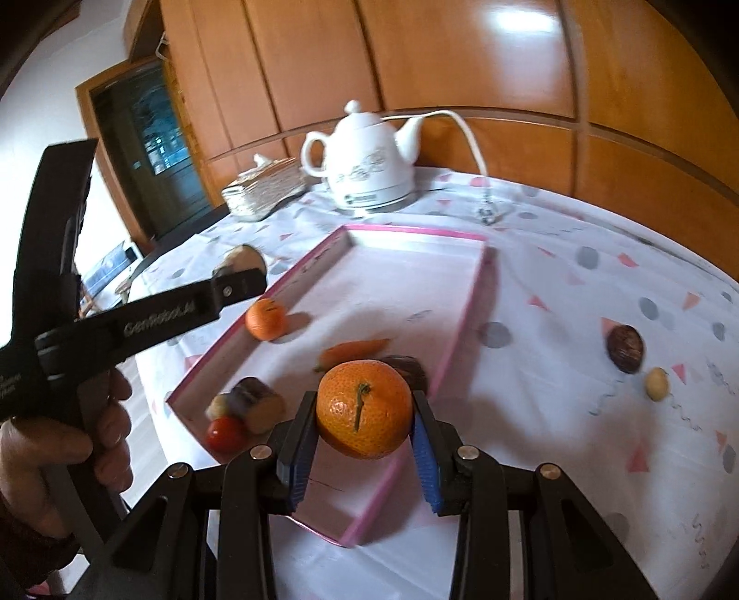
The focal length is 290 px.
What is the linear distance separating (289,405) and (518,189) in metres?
0.436

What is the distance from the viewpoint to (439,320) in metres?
0.237

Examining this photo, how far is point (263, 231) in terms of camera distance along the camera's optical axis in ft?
1.680

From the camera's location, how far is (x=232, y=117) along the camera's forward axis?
757 mm

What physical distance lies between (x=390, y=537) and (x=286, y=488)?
0.103 meters

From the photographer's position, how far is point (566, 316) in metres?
0.213

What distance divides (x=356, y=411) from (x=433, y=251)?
0.838 ft

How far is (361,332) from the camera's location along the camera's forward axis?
0.246 m

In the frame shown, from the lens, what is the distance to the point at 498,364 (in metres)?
0.195

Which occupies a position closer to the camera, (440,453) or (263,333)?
(440,453)

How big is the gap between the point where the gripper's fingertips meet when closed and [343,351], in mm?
86

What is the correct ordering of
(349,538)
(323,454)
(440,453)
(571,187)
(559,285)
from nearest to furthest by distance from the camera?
(440,453) → (349,538) → (323,454) → (559,285) → (571,187)

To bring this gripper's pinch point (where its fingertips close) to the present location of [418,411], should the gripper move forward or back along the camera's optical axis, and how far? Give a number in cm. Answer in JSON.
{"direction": "back", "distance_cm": 2.8}

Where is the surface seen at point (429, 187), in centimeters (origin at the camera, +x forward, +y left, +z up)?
(47.0, -12.2, 24.6)

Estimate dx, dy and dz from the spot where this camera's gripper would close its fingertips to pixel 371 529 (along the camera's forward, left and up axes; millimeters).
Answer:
(3, -4, -83)

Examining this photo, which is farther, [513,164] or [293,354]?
[513,164]

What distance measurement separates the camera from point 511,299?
0.239m

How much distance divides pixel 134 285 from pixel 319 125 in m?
0.607

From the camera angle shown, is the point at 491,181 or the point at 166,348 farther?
the point at 491,181

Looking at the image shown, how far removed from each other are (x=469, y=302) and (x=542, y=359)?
0.076 metres

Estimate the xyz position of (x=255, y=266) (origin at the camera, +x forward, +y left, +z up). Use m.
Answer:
(0.178, 0.071, 0.037)

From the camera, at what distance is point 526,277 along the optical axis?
0.833 feet

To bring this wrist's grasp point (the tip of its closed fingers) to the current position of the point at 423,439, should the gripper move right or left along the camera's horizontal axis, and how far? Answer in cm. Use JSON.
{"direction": "right", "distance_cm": 1.9}

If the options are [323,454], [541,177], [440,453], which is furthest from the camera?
[541,177]

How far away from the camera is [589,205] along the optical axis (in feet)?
1.005

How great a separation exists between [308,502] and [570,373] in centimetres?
20.8

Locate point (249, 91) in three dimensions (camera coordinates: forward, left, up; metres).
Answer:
(0.616, 0.354, 0.719)
